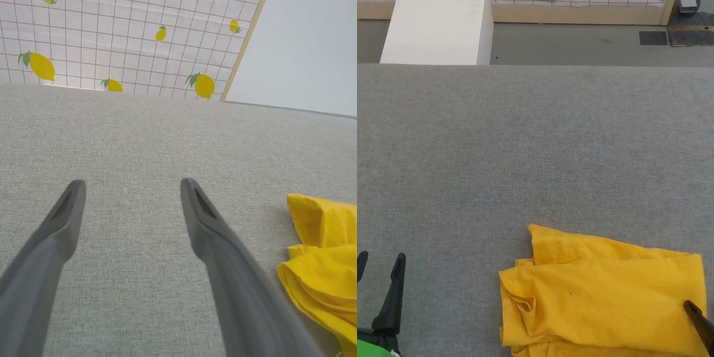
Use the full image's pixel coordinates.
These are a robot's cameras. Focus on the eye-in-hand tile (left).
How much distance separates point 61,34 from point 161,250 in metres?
0.789

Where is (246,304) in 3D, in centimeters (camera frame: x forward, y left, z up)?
(6.1, -1.6, -2.9)

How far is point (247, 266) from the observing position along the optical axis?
2.75 inches

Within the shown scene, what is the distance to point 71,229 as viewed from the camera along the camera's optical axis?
79 millimetres

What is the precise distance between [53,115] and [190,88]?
2.391 feet

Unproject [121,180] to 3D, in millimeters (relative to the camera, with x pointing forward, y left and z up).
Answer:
(220, 52, -2)

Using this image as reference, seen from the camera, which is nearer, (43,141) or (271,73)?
(43,141)

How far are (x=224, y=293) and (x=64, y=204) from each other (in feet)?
0.198

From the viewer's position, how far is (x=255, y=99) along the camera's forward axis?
121.6cm

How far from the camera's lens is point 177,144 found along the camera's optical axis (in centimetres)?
28.4

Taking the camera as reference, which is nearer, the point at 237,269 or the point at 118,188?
the point at 237,269

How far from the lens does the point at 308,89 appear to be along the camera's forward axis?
49.87 inches

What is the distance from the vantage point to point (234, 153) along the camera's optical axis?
0.302 m

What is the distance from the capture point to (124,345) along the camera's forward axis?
137 mm

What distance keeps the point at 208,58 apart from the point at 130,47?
27.6 centimetres

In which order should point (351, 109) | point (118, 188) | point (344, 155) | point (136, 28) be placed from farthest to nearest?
point (351, 109) → point (136, 28) → point (344, 155) → point (118, 188)

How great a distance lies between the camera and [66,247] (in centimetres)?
7.5
